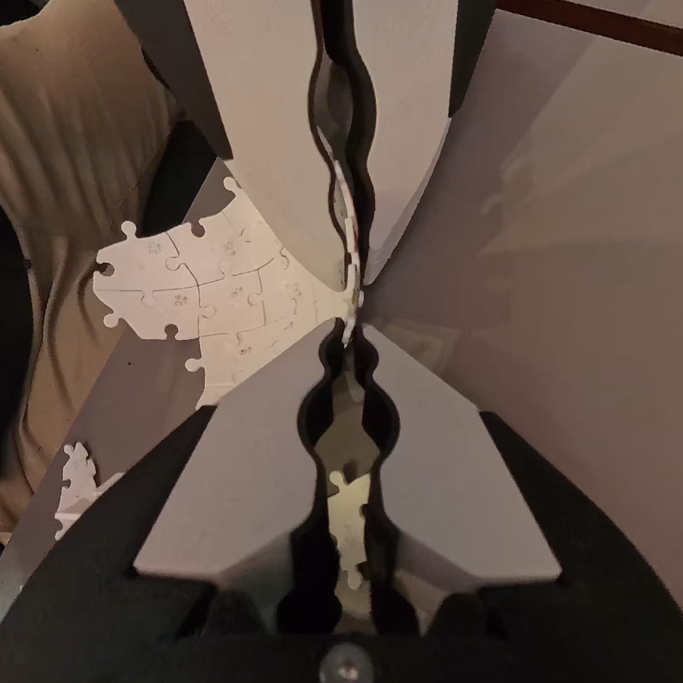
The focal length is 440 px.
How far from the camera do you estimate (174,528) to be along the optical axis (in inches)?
2.67

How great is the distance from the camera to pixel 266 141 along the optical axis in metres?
0.115

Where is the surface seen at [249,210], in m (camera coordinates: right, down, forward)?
(-0.038, -0.052, 0.186)

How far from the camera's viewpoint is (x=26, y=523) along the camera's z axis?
0.913 feet

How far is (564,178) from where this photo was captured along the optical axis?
0.452 feet

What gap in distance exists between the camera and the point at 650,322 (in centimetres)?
11.8

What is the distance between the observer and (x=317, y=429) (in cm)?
10.3

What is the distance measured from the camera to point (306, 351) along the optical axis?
11.5 centimetres

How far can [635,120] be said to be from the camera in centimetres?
13.0

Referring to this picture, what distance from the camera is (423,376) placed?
105mm

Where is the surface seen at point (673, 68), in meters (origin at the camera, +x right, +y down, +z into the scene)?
(0.092, -0.075, 0.127)

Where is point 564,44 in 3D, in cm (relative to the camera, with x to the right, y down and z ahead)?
(7.0, -9.2, 14.5)

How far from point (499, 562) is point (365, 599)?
10.1cm

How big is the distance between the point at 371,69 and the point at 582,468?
0.118 meters
